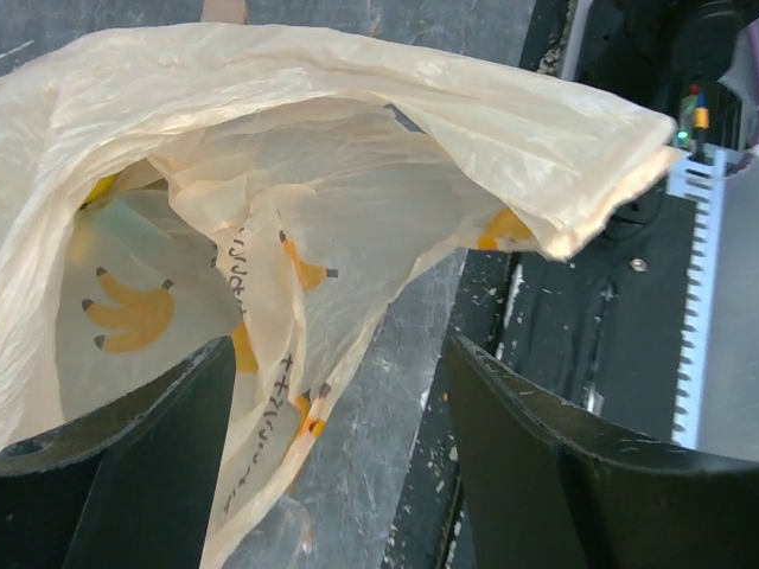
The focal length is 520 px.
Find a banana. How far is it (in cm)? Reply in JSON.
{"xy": [140, 317], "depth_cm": 32.8}
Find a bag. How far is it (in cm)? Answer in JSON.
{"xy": [276, 180], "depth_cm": 27.2}
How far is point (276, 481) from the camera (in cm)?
22.0
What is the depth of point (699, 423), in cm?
31.2
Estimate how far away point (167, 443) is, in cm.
9.3
